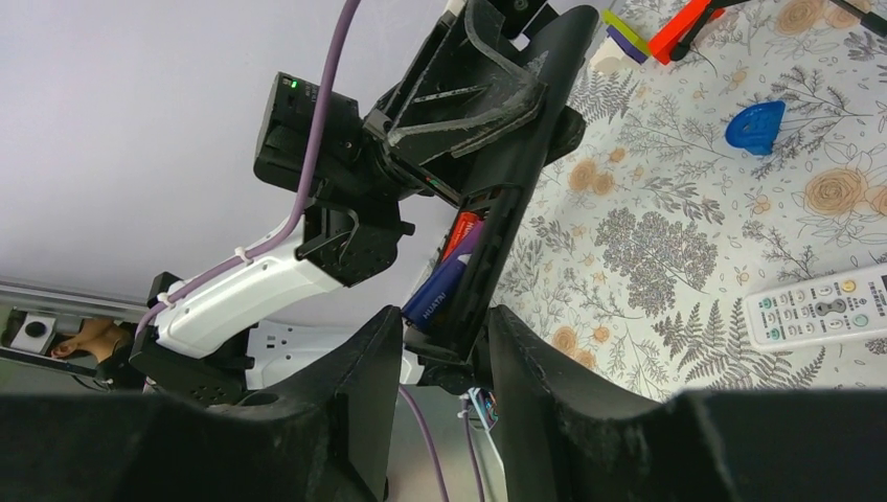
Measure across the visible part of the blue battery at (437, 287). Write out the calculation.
True span ≈ 4.3 cm
Edge pixels: (411, 325), (483, 221)
Span in pixels = √((483 - 411)² + (325 - 221)²) = 126 px
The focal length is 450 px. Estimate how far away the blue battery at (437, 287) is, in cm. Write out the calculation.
Depth = focal length × true span / span in pixels = 450 × 4.3 / 126 = 15.4 cm
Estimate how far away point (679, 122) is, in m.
0.49
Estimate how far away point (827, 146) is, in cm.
37.0
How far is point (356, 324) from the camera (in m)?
0.92
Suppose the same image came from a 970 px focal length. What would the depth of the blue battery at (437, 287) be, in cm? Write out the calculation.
Depth = focal length × true span / span in pixels = 970 × 4.3 / 126 = 33.1 cm
